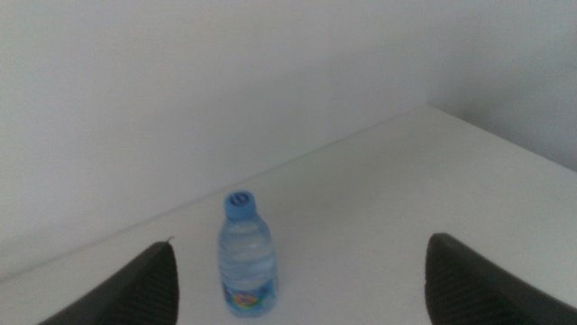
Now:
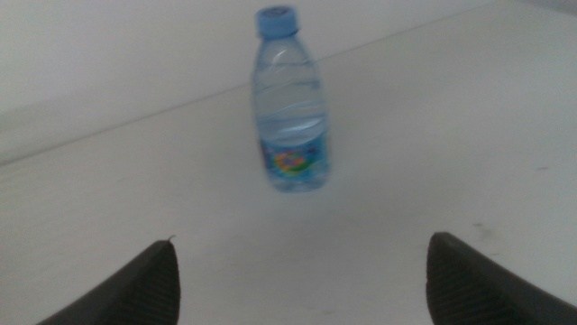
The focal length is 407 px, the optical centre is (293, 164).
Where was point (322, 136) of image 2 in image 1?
[271, 280]
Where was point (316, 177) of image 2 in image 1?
[266, 306]
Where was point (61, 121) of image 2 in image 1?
[43, 244]
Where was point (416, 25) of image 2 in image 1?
[350, 133]
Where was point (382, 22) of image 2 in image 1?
[321, 134]
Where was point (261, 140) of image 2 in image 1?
[224, 284]
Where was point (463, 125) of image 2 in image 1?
[381, 248]
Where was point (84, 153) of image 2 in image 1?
[64, 274]
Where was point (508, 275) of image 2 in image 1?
on the gripper
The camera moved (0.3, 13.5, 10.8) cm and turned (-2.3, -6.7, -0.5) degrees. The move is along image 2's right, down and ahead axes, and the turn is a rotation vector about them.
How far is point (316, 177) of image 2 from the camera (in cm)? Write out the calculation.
Same point in image 1: (266, 306)
Lens distortion: small
With the camera's turn undone = (266, 306) rotated by (2.3, 6.7, 0.5) degrees = (313, 288)
Parallax in y = 288 - 177 = 111 px
Pixels from centre = 288 - 164 = 124 px
Depth = (focal length * move down - pixels from centre * move ahead) / parallax = (407 * 13.5 - 124 * 10.8) / 111 = (5494.5 - 1339.2) / 111 = 4155.3 / 111 = 37.4 cm
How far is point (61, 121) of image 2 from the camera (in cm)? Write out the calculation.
Same point in image 1: (43, 244)
Lens distortion: small
With the camera's turn undone = (43, 244) rotated by (2.3, 6.7, 0.5) degrees = (105, 221)
Parallax in y = 221 - 121 = 100 px
Pixels from centre = 221 - 164 = 57 px
Depth = (focal length * move down - pixels from centre * move ahead) / parallax = (407 * 13.5 - 57 * 10.8) / 100 = (5494.5 - 615.6) / 100 = 4878.9 / 100 = 48.8 cm
